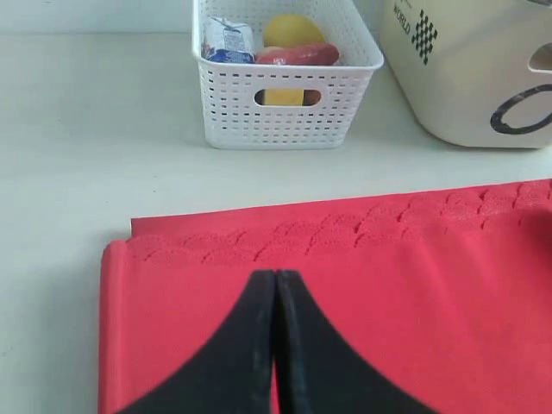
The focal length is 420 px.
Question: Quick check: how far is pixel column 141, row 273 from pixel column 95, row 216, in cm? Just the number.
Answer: 6.5

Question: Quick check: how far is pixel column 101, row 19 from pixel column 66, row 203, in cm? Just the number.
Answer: 24.8

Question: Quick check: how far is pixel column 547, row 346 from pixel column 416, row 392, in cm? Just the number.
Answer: 10.2

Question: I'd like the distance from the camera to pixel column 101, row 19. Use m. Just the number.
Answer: 0.464

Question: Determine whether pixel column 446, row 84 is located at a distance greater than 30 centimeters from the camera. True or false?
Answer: True.

